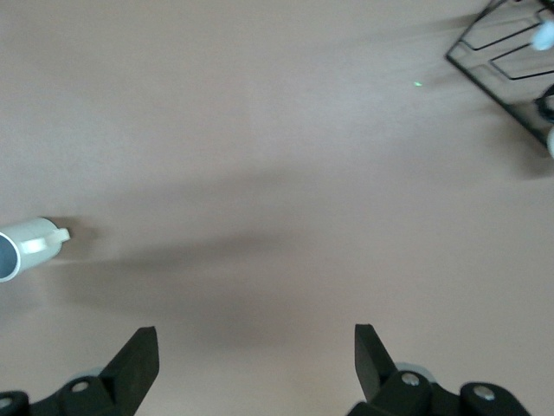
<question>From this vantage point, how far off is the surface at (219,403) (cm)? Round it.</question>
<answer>64 cm</answer>
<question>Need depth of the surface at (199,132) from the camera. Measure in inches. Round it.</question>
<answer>21 in</answer>
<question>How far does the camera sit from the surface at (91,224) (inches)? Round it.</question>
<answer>23 in</answer>
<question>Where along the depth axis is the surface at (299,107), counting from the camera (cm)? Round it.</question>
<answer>51 cm</answer>
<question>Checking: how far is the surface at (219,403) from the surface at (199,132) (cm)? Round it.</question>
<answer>51 cm</answer>
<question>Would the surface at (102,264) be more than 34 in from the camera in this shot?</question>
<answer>no</answer>
